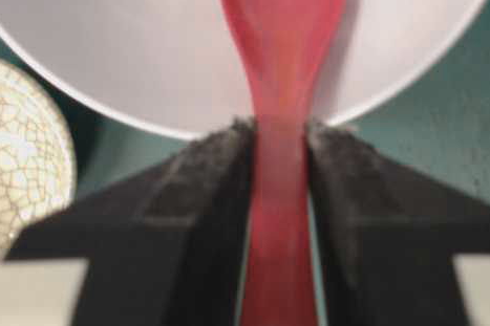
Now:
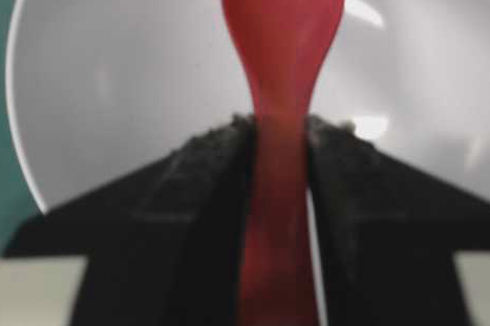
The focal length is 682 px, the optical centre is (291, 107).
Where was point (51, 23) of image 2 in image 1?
out of view
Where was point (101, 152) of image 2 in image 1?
out of view
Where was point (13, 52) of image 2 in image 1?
out of view
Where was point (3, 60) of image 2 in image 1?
out of view
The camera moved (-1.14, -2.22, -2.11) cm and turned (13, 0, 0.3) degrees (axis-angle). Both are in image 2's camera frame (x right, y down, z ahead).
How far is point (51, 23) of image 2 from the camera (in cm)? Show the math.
Same point in image 1: out of view, so can't triangulate
Depth: about 20.9 cm
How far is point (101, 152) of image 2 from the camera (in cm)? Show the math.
Same point in image 1: out of view, so can't triangulate
Depth: about 22.9 cm
